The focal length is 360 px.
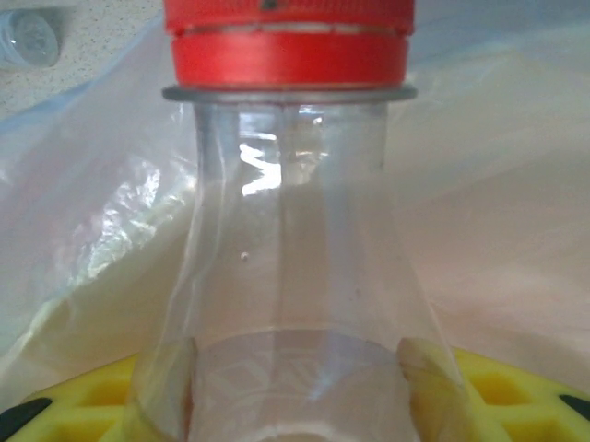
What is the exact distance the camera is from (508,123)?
1.167 ft

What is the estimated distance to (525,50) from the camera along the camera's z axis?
0.373 m

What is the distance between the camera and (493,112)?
361 mm

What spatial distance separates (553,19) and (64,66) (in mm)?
605

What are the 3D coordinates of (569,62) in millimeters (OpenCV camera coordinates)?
(275, -164, 360)

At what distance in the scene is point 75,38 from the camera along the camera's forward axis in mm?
507

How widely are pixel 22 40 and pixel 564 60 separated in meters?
0.631

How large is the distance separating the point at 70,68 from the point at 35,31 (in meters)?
0.054

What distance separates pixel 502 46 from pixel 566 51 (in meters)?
0.059

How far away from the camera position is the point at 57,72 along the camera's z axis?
0.496 meters

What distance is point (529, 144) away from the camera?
34.7 centimetres

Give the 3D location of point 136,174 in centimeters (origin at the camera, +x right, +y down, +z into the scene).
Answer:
(-9.2, -2.9, 20.8)

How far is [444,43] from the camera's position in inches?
15.41

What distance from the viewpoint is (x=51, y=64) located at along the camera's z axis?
49.7 centimetres

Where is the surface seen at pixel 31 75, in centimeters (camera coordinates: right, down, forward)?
(-37.3, -21.0, 50.4)

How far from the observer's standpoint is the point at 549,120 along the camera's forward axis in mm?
349
